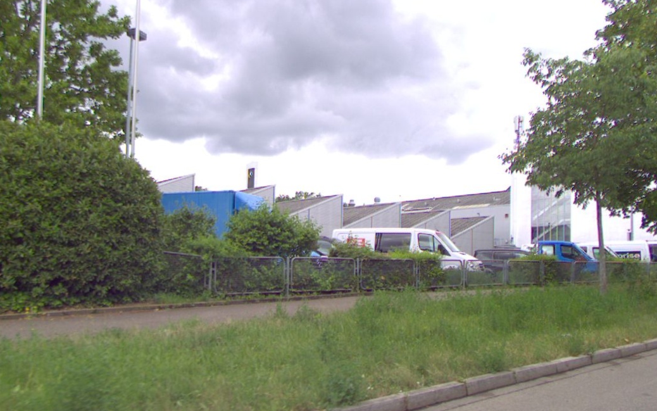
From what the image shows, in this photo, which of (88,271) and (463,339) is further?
(88,271)

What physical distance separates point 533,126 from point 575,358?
26.4ft

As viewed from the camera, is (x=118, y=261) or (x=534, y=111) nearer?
(x=118, y=261)

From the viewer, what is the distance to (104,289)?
10.8m

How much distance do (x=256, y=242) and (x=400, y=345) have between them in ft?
23.1

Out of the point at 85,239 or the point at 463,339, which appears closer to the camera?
the point at 463,339

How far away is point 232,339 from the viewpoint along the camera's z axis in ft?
25.7

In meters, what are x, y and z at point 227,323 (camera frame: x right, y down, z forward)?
(-1.46, 1.63, 8.85)

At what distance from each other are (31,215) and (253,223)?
5681mm

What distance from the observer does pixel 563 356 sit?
8254mm

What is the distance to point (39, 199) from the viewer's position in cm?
1008

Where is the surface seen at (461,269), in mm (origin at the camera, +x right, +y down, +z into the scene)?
(3994, 1908, 19901)

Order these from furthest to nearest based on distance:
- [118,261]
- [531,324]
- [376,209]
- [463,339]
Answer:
[376,209] → [118,261] → [531,324] → [463,339]

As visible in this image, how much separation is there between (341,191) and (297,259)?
5032cm

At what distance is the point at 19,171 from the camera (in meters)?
9.89

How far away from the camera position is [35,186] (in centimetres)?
1004

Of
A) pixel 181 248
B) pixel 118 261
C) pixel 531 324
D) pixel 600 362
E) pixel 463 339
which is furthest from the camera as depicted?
pixel 181 248

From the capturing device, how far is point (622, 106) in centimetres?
1469

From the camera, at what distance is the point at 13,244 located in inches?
387

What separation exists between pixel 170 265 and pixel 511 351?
8.84m

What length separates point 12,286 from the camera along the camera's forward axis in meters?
9.91

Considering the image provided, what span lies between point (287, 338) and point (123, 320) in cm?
353

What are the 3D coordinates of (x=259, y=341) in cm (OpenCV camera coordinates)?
(-86, 162, 768)
